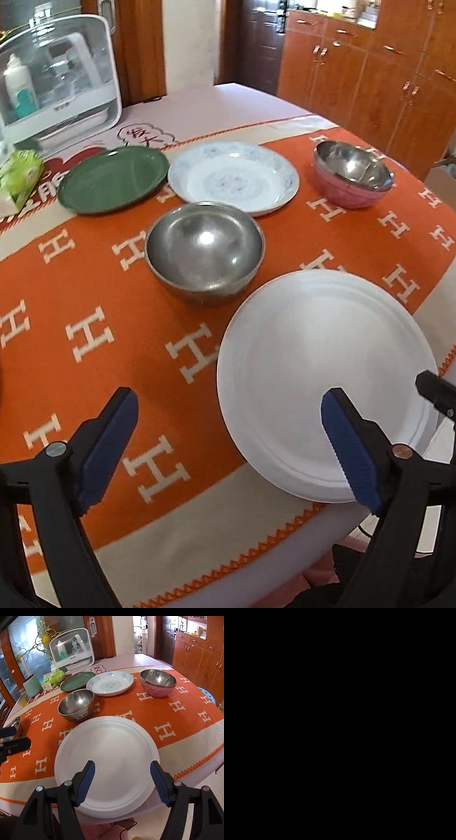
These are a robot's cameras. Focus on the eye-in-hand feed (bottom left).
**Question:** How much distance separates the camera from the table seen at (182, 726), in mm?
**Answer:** 235 mm

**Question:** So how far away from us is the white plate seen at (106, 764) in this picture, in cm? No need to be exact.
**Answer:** 21 cm

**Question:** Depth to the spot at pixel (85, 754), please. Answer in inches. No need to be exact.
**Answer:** 9 in

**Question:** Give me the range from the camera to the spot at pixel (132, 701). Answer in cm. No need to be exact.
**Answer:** 32 cm

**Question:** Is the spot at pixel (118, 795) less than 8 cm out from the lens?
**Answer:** nope

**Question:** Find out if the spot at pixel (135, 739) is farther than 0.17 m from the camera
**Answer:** yep

